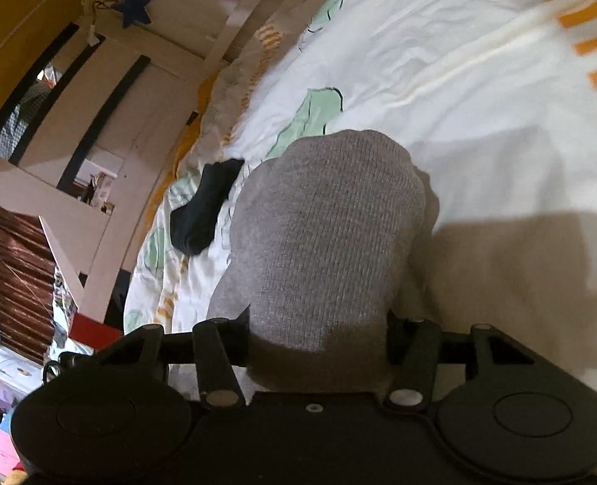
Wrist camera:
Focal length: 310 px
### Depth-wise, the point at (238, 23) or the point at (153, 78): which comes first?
The point at (238, 23).

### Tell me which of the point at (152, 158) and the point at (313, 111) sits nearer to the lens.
The point at (313, 111).

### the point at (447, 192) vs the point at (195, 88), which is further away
The point at (195, 88).

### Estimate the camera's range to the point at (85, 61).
94.7 cm.

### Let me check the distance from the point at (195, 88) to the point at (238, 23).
37.2 cm.

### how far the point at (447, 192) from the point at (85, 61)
150.4 cm.

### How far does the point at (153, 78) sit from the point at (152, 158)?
39.3 cm.

